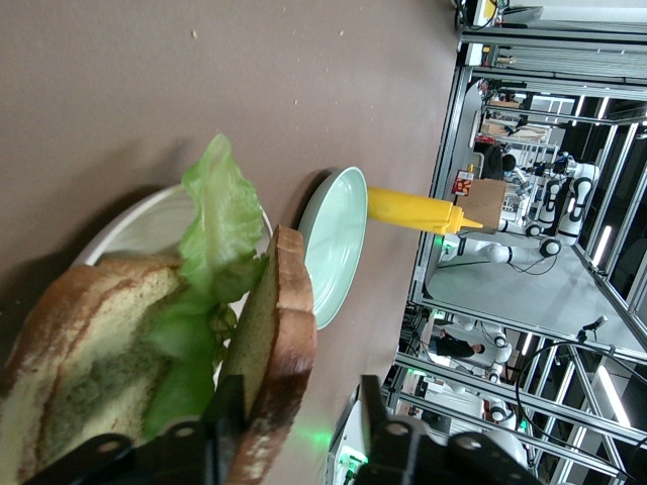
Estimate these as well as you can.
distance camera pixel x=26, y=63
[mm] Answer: Close to 151 millimetres.
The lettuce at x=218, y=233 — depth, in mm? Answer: Looks like 211 millimetres.
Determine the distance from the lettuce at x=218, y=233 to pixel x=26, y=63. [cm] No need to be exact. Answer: approx 11 centimetres
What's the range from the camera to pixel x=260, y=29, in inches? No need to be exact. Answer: About 11 inches from the camera.
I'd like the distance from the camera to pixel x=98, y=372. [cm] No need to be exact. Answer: It's about 16 centimetres away.
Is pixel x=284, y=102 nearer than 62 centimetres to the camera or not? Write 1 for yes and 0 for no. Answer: 1
